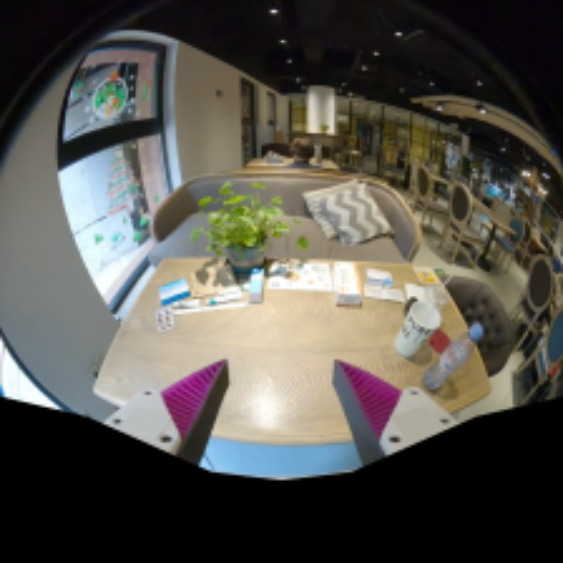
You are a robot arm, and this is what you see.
Hey, which is nearer the camera, the light wooden table at (277, 353) or the potted green plant at (245, 232)? Answer: In the depth comparison of the light wooden table at (277, 353) and the potted green plant at (245, 232), the closer one is the light wooden table.
Quick one: depth of the striped cushion at (348, 214), in cm? Answer: The z-distance from the camera to the striped cushion at (348, 214) is 133.9 cm.
Which has more distance from the camera: the surface at (453, 270) or the reddish cap at (438, 340)? Answer: Between the surface at (453, 270) and the reddish cap at (438, 340), the one that lies farther from the camera is the surface at (453, 270).
Let me know the depth of the surface at (355, 179). Measure in cm. Answer: From where the picture was taken, the surface at (355, 179) is about 146.9 cm away.
